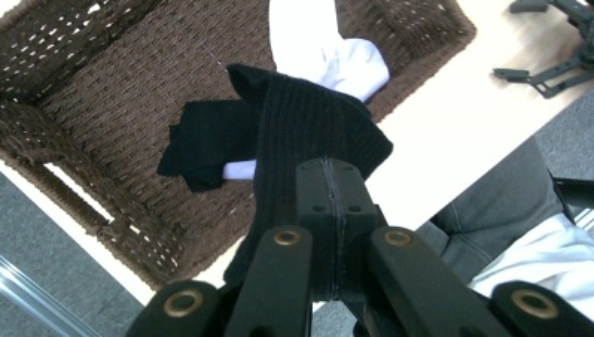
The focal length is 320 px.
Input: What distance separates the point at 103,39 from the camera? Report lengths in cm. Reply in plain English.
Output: Roughly 34.5 cm from the viewpoint.
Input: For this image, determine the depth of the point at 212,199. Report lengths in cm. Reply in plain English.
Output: The camera is 40.6 cm from the point at 212,199.
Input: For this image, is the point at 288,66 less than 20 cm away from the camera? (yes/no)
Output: no
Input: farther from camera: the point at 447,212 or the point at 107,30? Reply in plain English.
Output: The point at 447,212, by depth.
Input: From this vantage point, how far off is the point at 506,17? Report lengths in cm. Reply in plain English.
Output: Approximately 42.1 cm.
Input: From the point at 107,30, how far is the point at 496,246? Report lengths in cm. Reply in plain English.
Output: Just about 65.4 cm.
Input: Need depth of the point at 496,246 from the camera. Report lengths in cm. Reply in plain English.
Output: 56.0 cm.
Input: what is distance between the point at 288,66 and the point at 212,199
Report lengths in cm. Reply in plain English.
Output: About 18.8 cm, straight-line.
